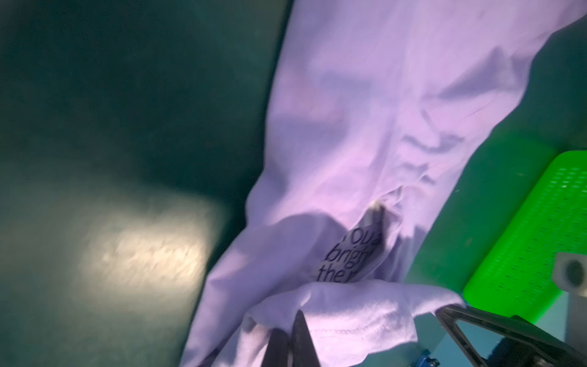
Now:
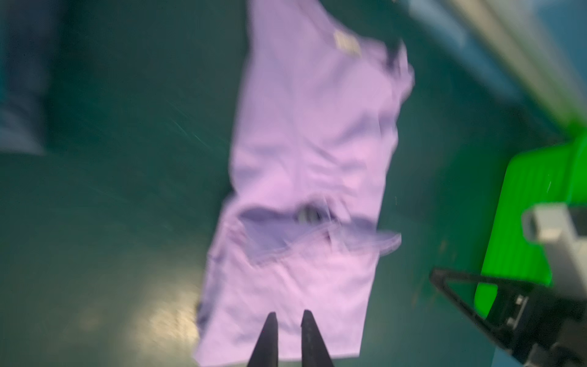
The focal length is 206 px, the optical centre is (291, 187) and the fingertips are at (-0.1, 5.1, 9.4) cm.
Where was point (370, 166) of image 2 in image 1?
[466, 145]
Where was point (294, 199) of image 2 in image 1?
[367, 199]
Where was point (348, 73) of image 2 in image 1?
out of view
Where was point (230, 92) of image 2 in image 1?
out of view
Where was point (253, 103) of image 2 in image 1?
out of view
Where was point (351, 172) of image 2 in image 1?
[442, 154]
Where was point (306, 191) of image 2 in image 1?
[386, 185]
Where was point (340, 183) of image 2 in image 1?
[426, 169]
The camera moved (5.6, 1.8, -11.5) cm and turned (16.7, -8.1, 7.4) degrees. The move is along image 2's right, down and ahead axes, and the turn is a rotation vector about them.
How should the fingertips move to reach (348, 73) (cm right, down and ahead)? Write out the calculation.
Match in image 1: out of view, so can't triangulate
Depth by eye ≈ 25.5 cm
Right of the camera ≈ 7.1 cm
Down from the camera ≈ -13.3 cm
Offset = (right, down, depth) − fingertips = (7.1, -13.3, 25.5) − (-0.1, 5.1, 9.4) = (7.2, -18.4, 16.1) cm
Would closing now pinch that exact spot? no
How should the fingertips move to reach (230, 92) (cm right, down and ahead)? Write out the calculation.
Match in image 1: out of view, so can't triangulate
Depth by eye ≈ 21.5 cm
Right of the camera ≈ -6.4 cm
Down from the camera ≈ -9.3 cm
Offset = (right, down, depth) − fingertips = (-6.4, -9.3, 21.5) − (-0.1, 5.1, 9.4) = (-6.3, -14.4, 12.1) cm
Would closing now pinch that exact spot? no
